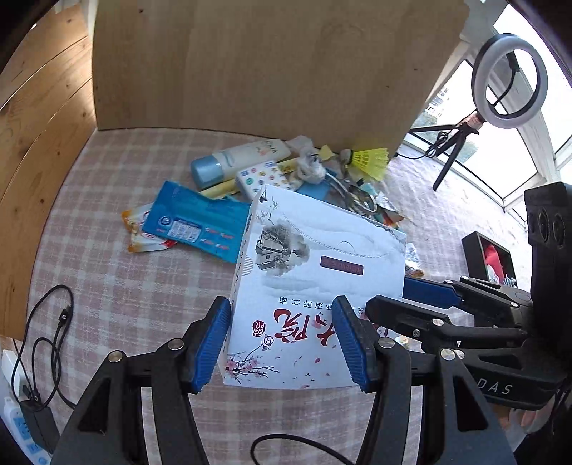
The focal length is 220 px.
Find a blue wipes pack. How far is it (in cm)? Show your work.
Position in the image: (195, 222)
Endpoints: (188, 245), (204, 196)
Size in the image = sqrt((204 - 188)^2 + (245 - 196)^2) = 52 px
True size ≈ 5.5 cm
Depth = focal length * true size / size in the image = 220 * 5.5 / 52 = 23.3 cm
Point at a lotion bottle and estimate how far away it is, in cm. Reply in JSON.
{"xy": [239, 159], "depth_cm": 25.4}
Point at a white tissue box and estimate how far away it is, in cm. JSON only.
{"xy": [314, 283], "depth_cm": 12.2}
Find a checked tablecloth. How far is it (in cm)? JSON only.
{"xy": [118, 286], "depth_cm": 18.3}
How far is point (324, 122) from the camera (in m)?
0.302
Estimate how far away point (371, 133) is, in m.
0.317
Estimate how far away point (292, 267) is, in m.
0.120
